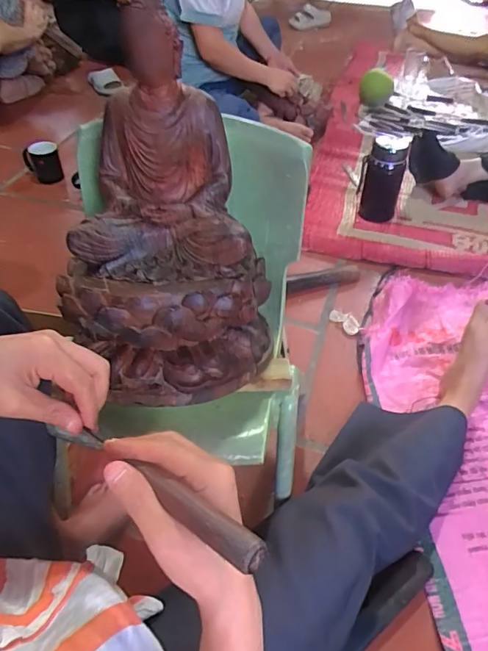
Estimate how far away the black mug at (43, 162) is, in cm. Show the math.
Edges: (37, 141), (47, 184)
Real size ≈ 14.6 cm
Size in pixels = √((47 − 37)² + (184 − 141)²) = 44 px
Focal length ≈ 470 px
Distance = focal length × real size / size in pixels = 470 × 14.6 / 44 = 156.0 cm
